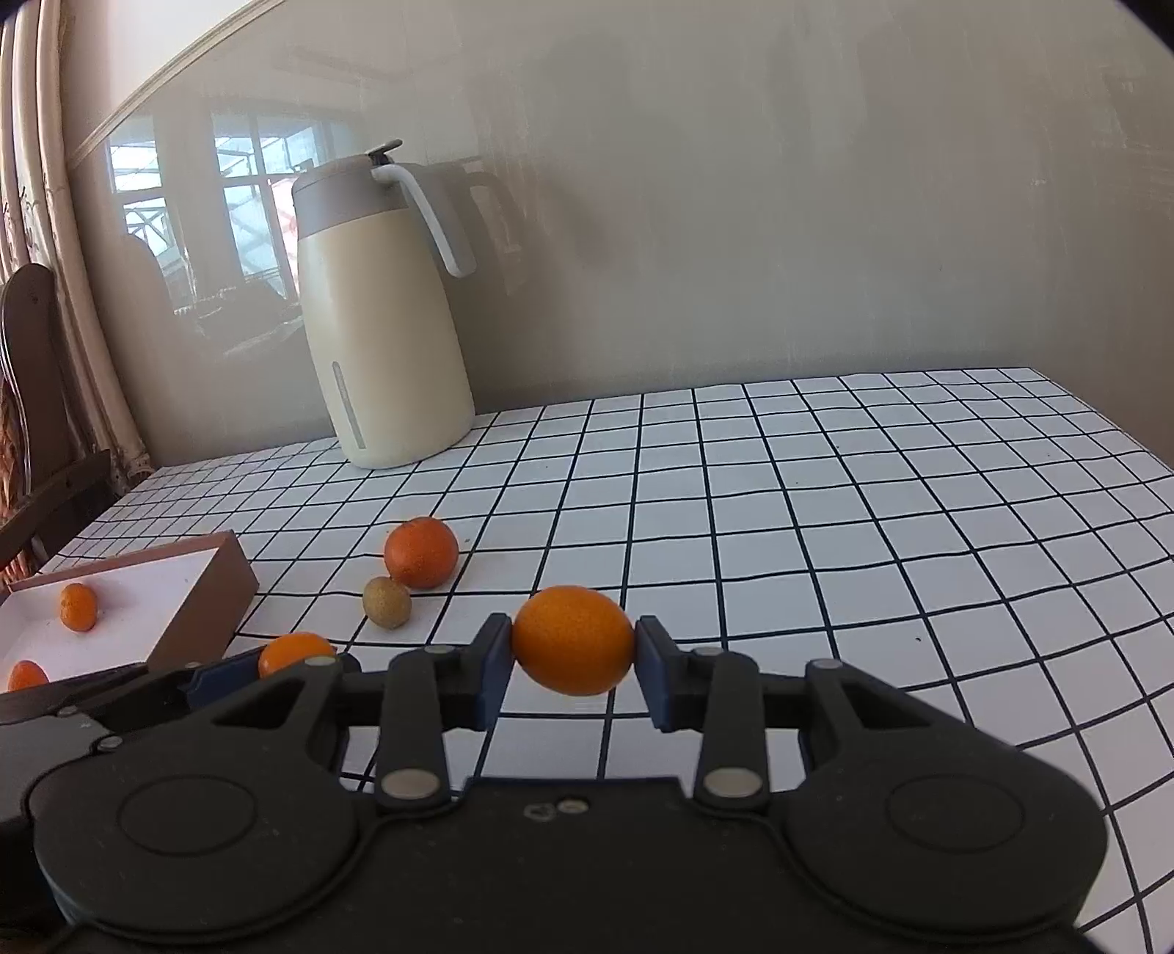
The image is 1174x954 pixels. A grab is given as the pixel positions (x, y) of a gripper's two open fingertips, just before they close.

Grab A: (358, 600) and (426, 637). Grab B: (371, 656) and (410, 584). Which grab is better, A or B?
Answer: A

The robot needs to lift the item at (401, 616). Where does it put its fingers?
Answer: [[346, 619], [445, 611]]

